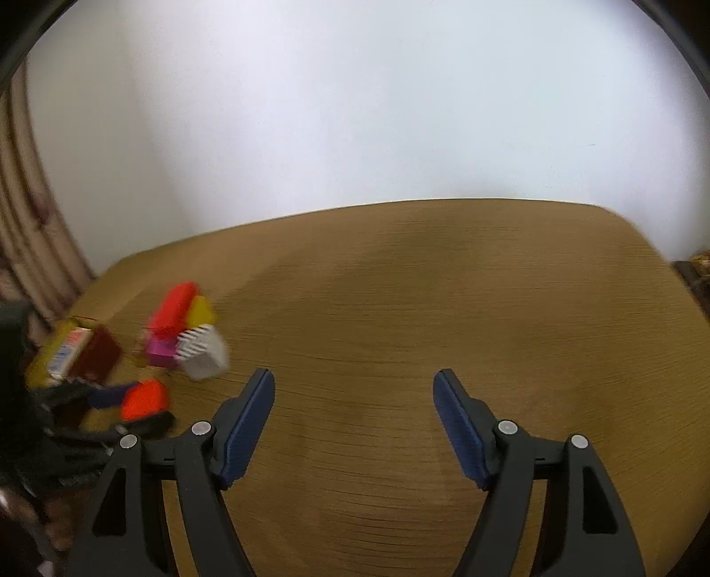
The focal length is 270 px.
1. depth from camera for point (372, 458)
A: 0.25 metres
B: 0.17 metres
B
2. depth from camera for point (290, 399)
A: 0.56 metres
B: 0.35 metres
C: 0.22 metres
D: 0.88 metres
C
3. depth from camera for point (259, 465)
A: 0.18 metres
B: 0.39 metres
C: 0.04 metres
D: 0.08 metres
A
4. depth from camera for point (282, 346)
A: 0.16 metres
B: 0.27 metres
B
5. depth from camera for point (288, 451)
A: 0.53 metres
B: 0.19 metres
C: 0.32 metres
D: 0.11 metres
B
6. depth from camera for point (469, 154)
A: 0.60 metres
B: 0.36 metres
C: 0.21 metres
B
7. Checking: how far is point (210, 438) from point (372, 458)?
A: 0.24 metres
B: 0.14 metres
B
